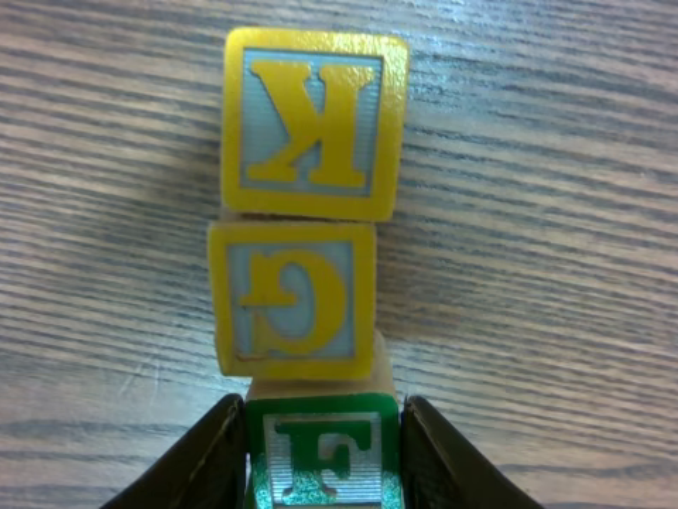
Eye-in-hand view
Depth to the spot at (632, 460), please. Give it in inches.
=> about 4.9 inches
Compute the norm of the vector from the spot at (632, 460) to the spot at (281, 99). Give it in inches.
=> about 5.1 inches
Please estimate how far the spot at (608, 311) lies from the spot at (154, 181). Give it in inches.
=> about 4.5 inches
